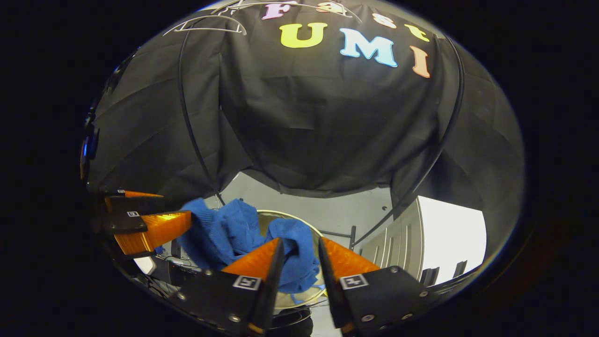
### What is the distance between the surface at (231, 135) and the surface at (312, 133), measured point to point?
64.2 centimeters

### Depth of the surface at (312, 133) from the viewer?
94.6 centimeters

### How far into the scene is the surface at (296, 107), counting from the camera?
85.2 centimeters

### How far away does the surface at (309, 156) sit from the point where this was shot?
106.8 centimeters

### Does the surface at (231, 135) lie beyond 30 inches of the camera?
Yes

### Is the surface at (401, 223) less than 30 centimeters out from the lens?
No

